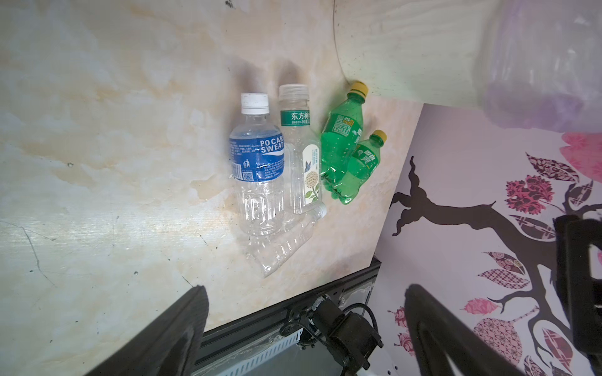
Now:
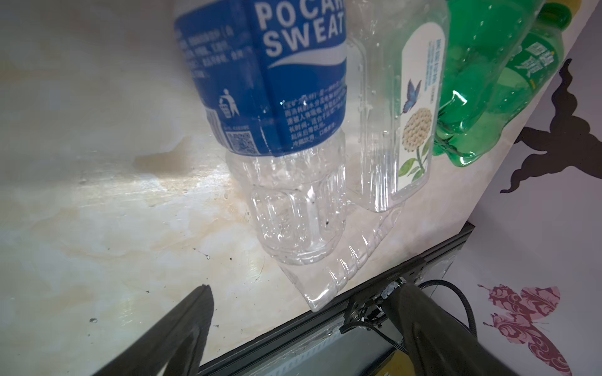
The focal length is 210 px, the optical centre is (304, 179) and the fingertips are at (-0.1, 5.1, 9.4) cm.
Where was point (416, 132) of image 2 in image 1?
[311, 180]
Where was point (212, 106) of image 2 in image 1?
[239, 163]
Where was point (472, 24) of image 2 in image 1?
[331, 144]
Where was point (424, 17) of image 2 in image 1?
[309, 142]
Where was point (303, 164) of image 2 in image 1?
[267, 186]
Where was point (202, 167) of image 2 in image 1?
[217, 189]
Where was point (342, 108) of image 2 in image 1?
[282, 168]
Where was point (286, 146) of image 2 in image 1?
[263, 178]
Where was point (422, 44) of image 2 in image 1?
[309, 150]
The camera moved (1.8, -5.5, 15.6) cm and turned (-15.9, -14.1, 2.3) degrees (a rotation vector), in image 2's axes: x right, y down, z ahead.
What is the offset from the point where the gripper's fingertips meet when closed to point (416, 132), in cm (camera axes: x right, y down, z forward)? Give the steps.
In image 1: (311, 180)
Lens distortion: small
Corrected for the turn = (311, 180) rotated by (15.9, 14.1, -2.3) degrees = (365, 117)
Parallax in x = 365 - 416 = -51 px
Pixels from centre = 365 - 304 = 61 px
Depth = (focal length × move right - pixels from centre × move ahead) / parallax = (210 × 1.8 - 61 × 15.6) / (-51) = (378 - 951.6) / (-51) = -573.6 / (-51) = 11.2 cm
Right of the camera = (x - centre x) × depth / focal length = (416 - 304) × 11.2 / 210 = 6.0 cm
Down from the camera = (y - centre y) × depth / focal length = (132 - 179) × 11.2 / 210 = -2.5 cm
From the fingertips = (right, down, depth) - fingertips = (6.0, -2.5, 11.2) - (-0.1, 5.1, 9.4) = (6.1, -7.6, 1.8) cm
If I closed now, would that point be between the fingertips? no
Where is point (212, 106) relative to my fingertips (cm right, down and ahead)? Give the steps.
In image 1: (239, 163)
Lens distortion: small
Corrected for the turn = (239, 163) rotated by (15.9, 14.1, -2.3) degrees = (289, 105)
Parallax in x = 289 - 212 = 77 px
Pixels from centre = 289 - 304 = -15 px
Depth = (focal length × move right - pixels from centre × move ahead) / parallax = (210 × 1.8 - (-15) × 15.6) / 77 = (378 - (-234)) / 77 = 612 / 77 = 7.9 cm
Right of the camera ≈ -3.5 cm
Down from the camera ≈ -2.6 cm
From the fingertips = (right, down, depth) - fingertips = (-3.5, -2.6, 7.9) - (-0.1, 5.1, 9.4) = (-3.4, -7.7, -1.5) cm
If I closed now, would that point be between the fingertips? no
